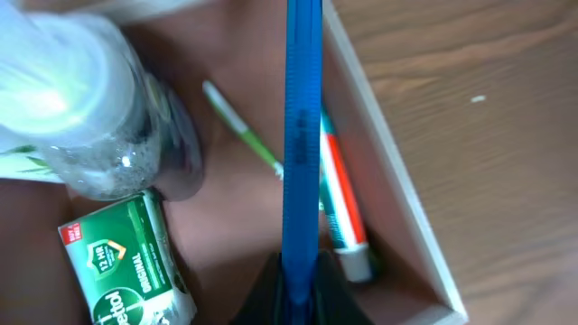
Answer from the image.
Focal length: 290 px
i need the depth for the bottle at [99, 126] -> 10 cm
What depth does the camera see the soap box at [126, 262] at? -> 17 cm
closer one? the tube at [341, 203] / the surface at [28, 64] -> the surface at [28, 64]
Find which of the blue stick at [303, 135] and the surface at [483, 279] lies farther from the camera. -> the surface at [483, 279]
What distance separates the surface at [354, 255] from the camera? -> 19 cm
